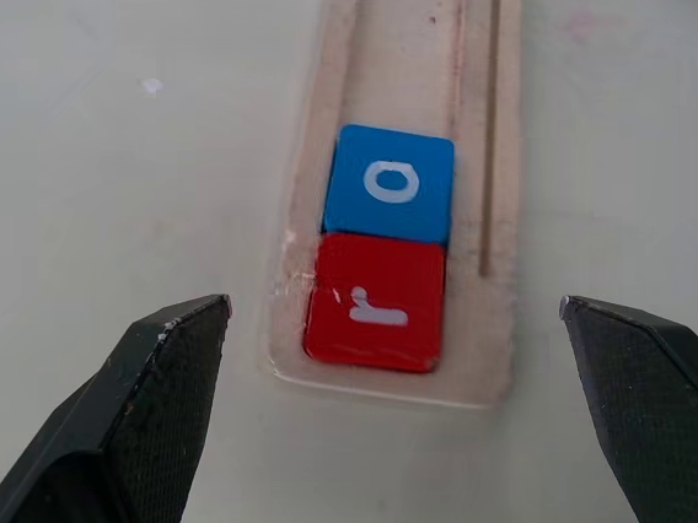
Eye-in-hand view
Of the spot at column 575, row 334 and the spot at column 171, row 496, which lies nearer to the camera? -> the spot at column 171, row 496
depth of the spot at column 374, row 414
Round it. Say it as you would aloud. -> four inches
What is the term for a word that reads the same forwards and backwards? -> A palindrome.
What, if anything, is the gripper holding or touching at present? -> The gripper does not appear to be holding or touching anything.
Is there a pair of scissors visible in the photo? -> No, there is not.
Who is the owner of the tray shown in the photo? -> The photo does not show who owns the tray, so I cannot tell.
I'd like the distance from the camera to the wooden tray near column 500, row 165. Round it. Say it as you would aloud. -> five inches
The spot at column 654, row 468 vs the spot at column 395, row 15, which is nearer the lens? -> the spot at column 654, row 468
